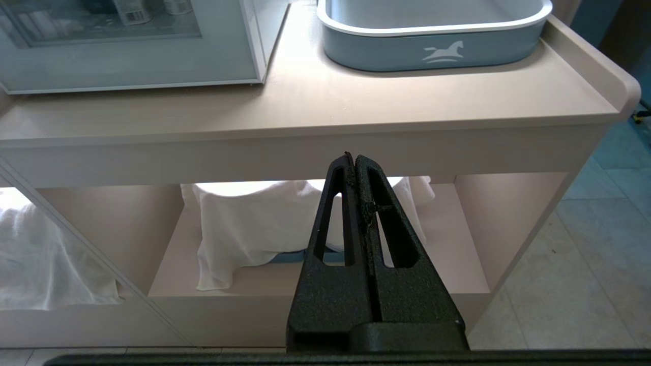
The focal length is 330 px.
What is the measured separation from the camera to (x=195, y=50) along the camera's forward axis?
430 millimetres

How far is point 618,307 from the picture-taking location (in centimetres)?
111.4

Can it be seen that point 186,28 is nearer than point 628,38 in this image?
Yes

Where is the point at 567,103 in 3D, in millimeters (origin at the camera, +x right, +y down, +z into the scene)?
(294, -100, 404)

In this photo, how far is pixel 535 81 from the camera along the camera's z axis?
0.441 metres

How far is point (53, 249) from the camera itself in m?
0.777

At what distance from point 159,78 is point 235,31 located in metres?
0.135

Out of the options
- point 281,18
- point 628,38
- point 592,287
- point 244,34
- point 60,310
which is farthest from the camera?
point 628,38

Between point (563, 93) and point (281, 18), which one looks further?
point (281, 18)

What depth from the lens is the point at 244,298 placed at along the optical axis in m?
0.798

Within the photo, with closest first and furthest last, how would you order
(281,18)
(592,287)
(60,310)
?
(281,18), (60,310), (592,287)

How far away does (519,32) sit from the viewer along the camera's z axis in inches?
17.57

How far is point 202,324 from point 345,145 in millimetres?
749

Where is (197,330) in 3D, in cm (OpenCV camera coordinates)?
(-37.1, 41.7, 94.9)

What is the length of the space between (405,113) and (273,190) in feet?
1.185

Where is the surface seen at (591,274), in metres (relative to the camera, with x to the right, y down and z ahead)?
(0.949, 0.323, 1.187)

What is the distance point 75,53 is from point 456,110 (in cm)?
50.2

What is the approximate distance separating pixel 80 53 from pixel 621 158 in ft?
6.501

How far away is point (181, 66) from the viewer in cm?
44.6

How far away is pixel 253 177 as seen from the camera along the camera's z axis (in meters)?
0.480

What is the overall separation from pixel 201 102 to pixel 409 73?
0.294 metres

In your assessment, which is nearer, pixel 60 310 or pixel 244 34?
pixel 244 34

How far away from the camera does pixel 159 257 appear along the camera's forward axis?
857 mm
